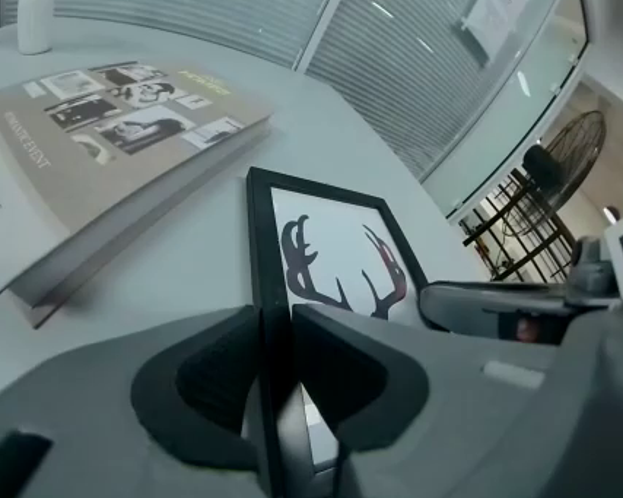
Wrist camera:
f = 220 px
(1) Looking at this photo, what's the depth of the book @ <85, 158>? Tell me briefly.
Solution: Roughly 6.7 centimeters.
(2) Would you say the point at <92, 250> sits under 20 centimeters away from the camera?
Solution: yes
(3) So how far away from us is the point at <439, 232> in this picture? Tell me briefly.
Solution: It's roughly 29.8 centimeters from the lens.
(4) Can you tell if the point at <307, 329> is closer to the camera than the point at <345, 180>?
Solution: yes
(5) Say the depth of the point at <298, 53>. Tell me briefly.
Solution: It's about 51.7 centimeters away.
(6) Distance of the point at <329, 336> from camera < 6.3 centimeters?
Solution: no
(7) Looking at this photo, what's the depth of the point at <372, 78>? Tell me briefly.
Solution: I'd estimate 66.6 centimeters.
